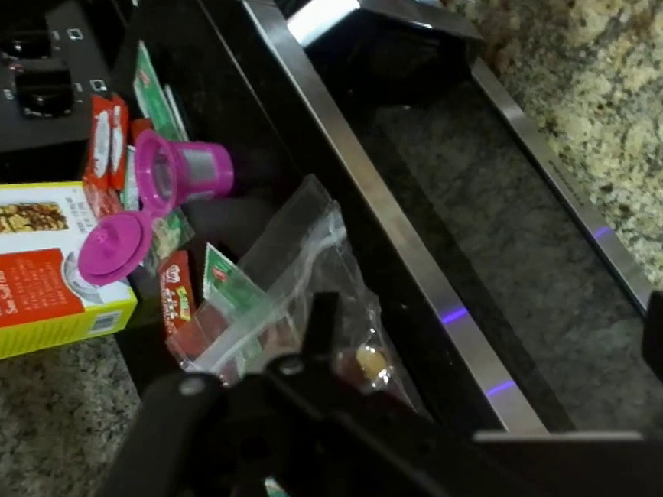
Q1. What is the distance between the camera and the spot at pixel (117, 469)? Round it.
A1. 9 centimeters

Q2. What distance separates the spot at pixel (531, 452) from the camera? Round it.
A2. 9 centimeters

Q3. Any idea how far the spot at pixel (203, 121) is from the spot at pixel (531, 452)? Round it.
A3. 34 centimeters

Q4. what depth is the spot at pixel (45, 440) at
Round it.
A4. 54 centimeters

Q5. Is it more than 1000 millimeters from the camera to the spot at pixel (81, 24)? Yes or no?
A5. no

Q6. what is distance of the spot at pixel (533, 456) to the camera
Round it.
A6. 9 centimeters

